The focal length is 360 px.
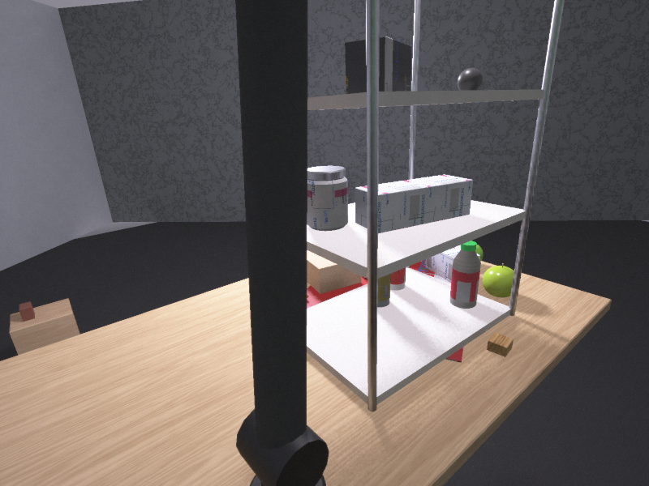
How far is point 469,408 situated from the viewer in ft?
1.756

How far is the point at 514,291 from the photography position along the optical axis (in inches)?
29.01

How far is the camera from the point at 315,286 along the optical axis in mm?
897

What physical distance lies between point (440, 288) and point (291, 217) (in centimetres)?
65.2

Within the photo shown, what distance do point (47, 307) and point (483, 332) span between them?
7.562ft

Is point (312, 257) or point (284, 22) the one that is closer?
point (284, 22)

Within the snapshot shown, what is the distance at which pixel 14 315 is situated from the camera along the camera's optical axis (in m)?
1.970

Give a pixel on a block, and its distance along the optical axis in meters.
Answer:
(500, 344), 0.639 meters

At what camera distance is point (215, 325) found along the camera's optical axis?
0.778 metres

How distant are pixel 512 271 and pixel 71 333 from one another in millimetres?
2203

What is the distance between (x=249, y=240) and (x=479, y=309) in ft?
2.029

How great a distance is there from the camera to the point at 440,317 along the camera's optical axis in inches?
28.97

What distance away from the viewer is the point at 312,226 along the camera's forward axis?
621 mm

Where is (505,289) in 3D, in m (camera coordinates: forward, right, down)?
(0.800, 0.400, 0.103)

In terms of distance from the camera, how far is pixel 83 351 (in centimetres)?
71.1

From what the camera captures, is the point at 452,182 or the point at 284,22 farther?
the point at 452,182

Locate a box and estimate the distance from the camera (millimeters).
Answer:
(388, 66), 538 millimeters

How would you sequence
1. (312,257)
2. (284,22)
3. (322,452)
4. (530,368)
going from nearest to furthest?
1. (284,22)
2. (322,452)
3. (530,368)
4. (312,257)

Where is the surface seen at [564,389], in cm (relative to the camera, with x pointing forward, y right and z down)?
(172.9, 114.3, 69.8)

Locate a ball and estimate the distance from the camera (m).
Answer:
(470, 79), 0.641 m
